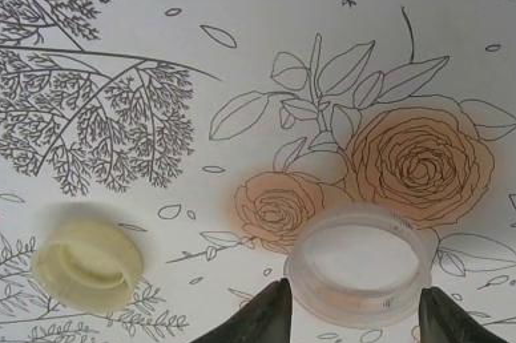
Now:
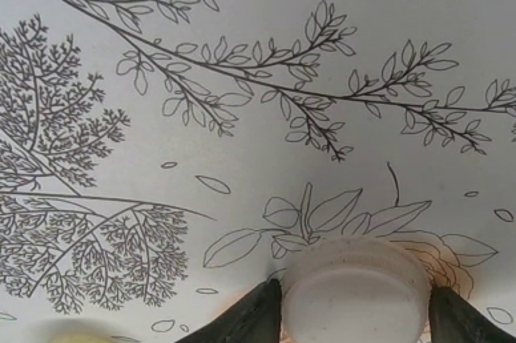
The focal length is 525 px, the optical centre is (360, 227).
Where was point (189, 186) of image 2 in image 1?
[194, 39]
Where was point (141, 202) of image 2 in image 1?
[145, 59]
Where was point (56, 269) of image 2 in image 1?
[62, 141]
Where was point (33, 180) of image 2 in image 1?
[36, 31]
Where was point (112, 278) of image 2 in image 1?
[117, 153]
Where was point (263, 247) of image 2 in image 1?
[271, 115]
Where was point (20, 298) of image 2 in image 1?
[27, 176]
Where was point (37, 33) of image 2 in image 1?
out of view
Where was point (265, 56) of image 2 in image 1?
out of view
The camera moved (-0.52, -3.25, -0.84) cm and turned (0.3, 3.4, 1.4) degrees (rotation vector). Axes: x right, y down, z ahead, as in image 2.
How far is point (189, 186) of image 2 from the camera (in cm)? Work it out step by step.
In image 1: (194, 39)
Lens distortion: small
Without the rotation = (194, 39) rotated by (-0.3, -3.4, -1.4) degrees = (155, 43)
Disparity in y = 43 - 186 = -143 px
Pixels from centre = 43 - 227 = -184 px
Depth = (focal length * move down - pixels from centre * move ahead) / disparity = (525 * (-3.25) - (-184) * (-0.84)) / (-143) = (-1706.25 - 154.56) / (-143) = -1860.81 / (-143) = 13.0 cm
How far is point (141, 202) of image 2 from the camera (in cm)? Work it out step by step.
In image 1: (145, 59)
Lens distortion: small
Without the rotation = (145, 59) rotated by (-0.3, -3.4, -1.4) degrees = (104, 63)
Disparity in y = 63 - 202 = -139 px
Pixels from centre = 63 - 227 = -164 px
Depth = (focal length * move down - pixels from centre * move ahead) / disparity = (525 * (-3.25) - (-164) * (-0.84)) / (-139) = (-1706.25 - 137.76) / (-139) = -1844.01 / (-139) = 13.3 cm
